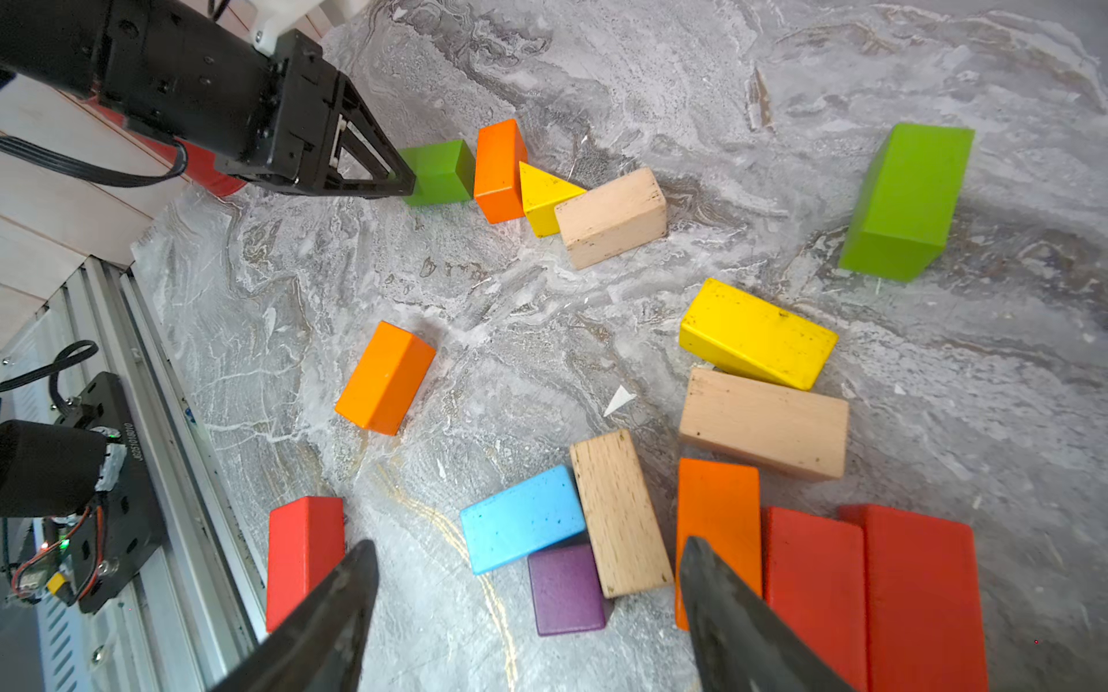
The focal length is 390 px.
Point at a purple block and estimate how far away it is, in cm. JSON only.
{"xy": [567, 594], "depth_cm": 16.4}
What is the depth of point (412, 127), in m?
0.361
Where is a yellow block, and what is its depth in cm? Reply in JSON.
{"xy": [763, 344], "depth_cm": 17.4}
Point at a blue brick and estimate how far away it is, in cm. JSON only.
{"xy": [532, 515], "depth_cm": 17.9}
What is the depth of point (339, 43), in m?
0.465
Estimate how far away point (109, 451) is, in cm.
30.2
